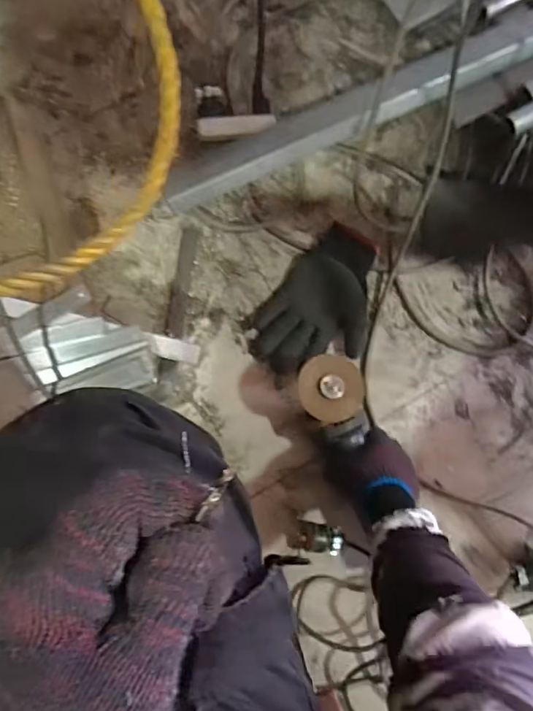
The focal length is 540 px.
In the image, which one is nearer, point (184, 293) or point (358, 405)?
point (358, 405)

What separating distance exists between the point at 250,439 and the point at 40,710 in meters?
0.560

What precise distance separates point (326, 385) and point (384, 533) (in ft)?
0.639

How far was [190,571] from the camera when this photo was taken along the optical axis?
209 mm

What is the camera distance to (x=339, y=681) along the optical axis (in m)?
0.682

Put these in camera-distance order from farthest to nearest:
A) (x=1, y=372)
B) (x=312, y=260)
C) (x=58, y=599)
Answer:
(x=312, y=260)
(x=1, y=372)
(x=58, y=599)

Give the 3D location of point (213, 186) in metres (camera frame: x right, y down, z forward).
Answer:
(-0.059, -0.187, 0.594)

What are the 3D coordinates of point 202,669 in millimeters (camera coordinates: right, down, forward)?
(-33, 160, 275)

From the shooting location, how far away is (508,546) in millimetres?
734

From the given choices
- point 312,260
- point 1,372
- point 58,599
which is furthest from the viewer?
point 312,260

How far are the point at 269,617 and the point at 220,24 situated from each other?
0.830 meters

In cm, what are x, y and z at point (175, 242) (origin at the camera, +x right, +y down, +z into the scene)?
(-13.0, -16.2, 77.1)

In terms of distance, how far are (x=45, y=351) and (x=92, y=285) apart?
0.152 meters

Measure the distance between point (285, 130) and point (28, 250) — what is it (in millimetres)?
346

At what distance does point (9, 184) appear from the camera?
2.205ft

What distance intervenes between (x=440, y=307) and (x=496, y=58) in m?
0.316

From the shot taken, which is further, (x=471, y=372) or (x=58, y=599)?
(x=471, y=372)

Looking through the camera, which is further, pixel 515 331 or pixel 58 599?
pixel 515 331

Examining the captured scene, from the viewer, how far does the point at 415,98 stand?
2.070ft

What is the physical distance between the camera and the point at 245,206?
0.782 metres

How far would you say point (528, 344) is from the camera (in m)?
0.780

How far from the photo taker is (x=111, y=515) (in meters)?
0.200

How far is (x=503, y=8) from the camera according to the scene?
0.648 metres
